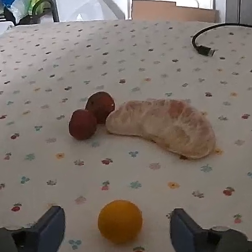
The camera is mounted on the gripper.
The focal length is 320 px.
**Question:** 1cm: is the small orange at [119, 221] wider than that? True or false?
**Answer:** True.

**Question:** how far between the peeled pomelo segment at [165, 126] and the small orange at [119, 221]
Report lengths in cm.
**Answer:** 10cm.

**Question:** the depth at the peeled pomelo segment at [165, 126] (cm)?
**Answer:** 24cm.

